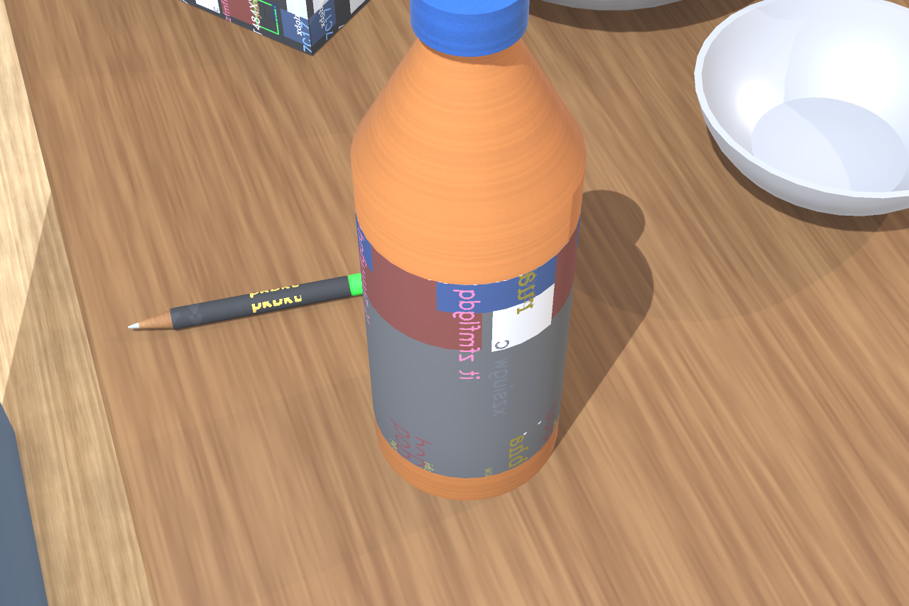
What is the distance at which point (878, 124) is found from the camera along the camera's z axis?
1.849 feet

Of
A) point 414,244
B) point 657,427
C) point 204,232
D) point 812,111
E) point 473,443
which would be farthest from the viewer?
point 812,111

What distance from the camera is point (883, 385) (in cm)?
48.2

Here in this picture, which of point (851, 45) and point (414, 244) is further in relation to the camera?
point (851, 45)

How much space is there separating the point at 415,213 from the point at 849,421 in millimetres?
209

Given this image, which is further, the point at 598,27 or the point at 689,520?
the point at 598,27

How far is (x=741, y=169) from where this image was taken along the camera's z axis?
0.518 metres

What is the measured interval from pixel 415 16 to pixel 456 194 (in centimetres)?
4.8

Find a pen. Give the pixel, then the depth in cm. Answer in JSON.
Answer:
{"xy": [255, 303], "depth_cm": 49.8}

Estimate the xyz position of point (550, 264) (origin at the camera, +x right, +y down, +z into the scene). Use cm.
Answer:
(2.7, -1.1, 36.8)

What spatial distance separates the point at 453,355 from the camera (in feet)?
1.269

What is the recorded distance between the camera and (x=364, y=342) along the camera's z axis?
495 millimetres

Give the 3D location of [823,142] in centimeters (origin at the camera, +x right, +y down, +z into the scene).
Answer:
(15.8, -6.8, 55.7)

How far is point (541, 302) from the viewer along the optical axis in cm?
37.9

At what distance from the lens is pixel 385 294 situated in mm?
380

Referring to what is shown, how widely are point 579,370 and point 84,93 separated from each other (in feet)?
0.861

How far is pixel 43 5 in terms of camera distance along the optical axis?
623mm

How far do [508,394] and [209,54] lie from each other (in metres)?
0.274

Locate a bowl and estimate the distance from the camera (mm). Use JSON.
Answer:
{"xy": [813, 101], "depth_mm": 573}
